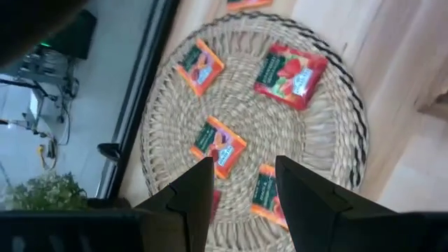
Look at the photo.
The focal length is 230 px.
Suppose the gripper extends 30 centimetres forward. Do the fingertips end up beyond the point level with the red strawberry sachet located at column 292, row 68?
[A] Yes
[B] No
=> [A] Yes
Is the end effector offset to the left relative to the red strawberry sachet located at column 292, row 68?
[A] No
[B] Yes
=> [B] Yes
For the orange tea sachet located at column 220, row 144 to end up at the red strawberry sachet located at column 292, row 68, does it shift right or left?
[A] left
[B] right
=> [B] right
